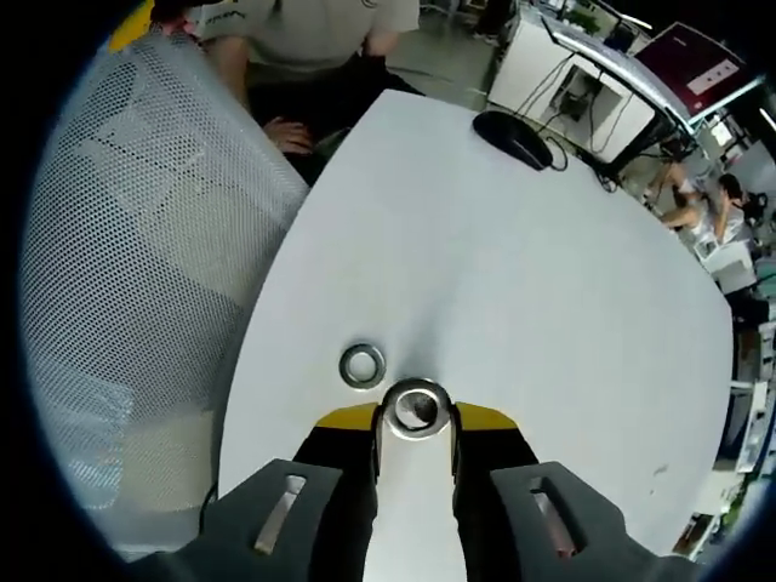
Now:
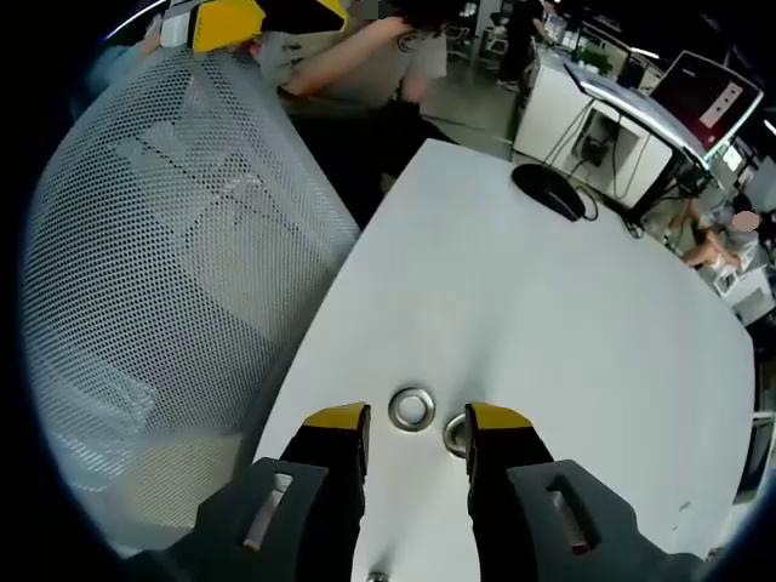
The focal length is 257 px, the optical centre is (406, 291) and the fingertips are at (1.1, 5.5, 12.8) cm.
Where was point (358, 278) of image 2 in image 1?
[307, 237]
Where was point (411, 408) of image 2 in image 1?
[362, 364]
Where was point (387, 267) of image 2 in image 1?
[335, 223]
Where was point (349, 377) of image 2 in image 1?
[301, 337]
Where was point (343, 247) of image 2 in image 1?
[292, 207]
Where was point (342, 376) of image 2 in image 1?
[294, 336]
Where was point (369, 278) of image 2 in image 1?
[317, 235]
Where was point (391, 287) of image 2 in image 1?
[339, 244]
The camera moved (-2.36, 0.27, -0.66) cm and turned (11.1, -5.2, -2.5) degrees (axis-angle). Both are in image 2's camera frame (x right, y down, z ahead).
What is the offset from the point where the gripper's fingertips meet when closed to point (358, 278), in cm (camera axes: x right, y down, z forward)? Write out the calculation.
In image 1: (307, 237)
Lens distortion: too large to triangulate
Depth by eye ~ 23.5 cm
Right of the camera = (x - centre x) * depth / focal length = (358 - 406) * 23.5 / 257 = -4.4 cm
Down from the camera = (y - centre y) * depth / focal length = (278 - 291) * 23.5 / 257 = -1.2 cm
Offset = (right, down, depth) - fingertips = (-4.4, -1.2, 23.5) - (1.1, 5.5, 12.8) = (-5.5, -6.7, 10.7) cm
Between the fingers? no
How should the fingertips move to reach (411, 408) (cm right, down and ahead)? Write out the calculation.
In image 1: (362, 364)
Lens distortion: too large to triangulate
Depth by eye ~ 18.5 cm
Right of the camera ~ 0.4 cm
Down from the camera ~ 9.1 cm
Offset = (right, down, depth) - fingertips = (0.4, 9.1, 18.5) - (1.1, 5.5, 12.8) = (-0.7, 3.6, 5.7) cm
Between the fingers? no
